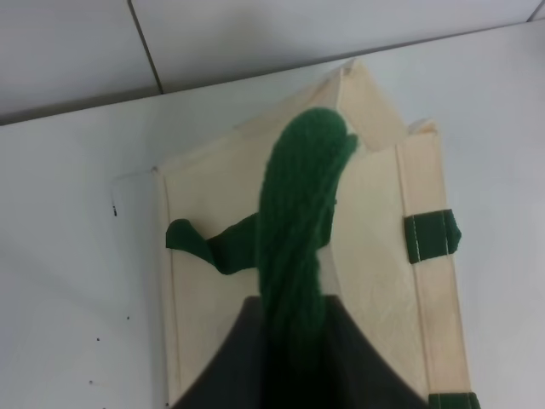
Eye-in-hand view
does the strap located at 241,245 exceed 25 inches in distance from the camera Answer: no
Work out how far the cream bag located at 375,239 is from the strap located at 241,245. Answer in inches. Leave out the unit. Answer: 4.7
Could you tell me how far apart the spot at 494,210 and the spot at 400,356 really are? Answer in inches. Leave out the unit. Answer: 6.9
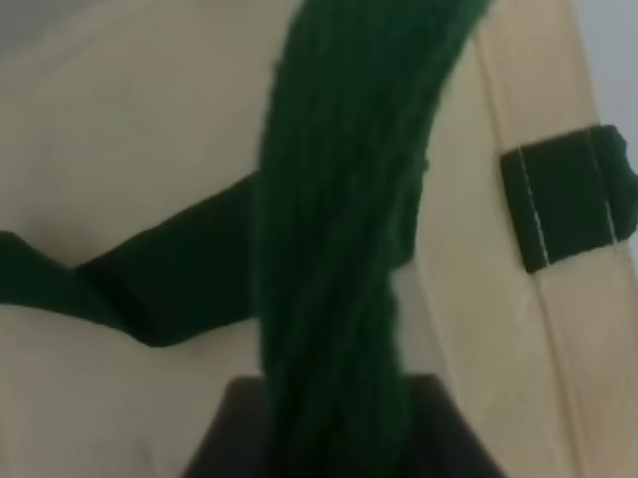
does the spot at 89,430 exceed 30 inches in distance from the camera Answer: no
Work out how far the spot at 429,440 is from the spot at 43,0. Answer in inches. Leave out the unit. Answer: 15.8
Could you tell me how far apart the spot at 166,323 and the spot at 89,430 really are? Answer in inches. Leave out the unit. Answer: 2.2
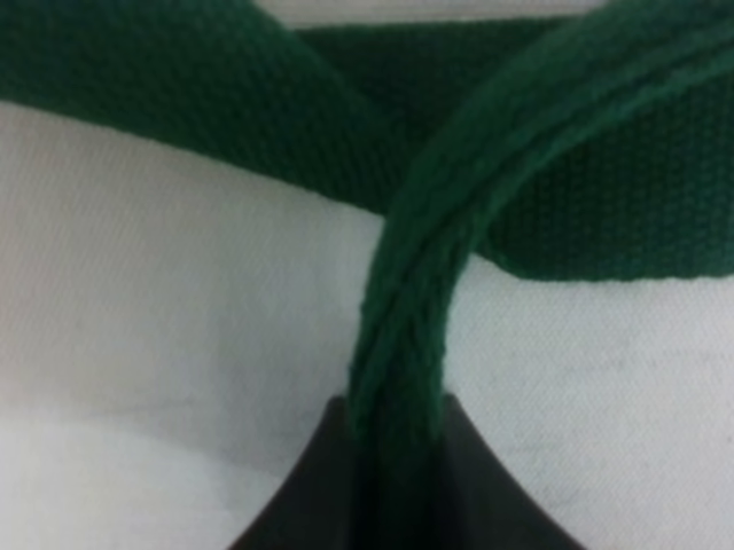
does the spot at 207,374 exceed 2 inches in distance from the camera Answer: yes
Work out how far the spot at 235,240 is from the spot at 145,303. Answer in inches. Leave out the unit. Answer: 0.8
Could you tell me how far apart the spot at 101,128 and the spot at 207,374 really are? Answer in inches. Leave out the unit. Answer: 1.8
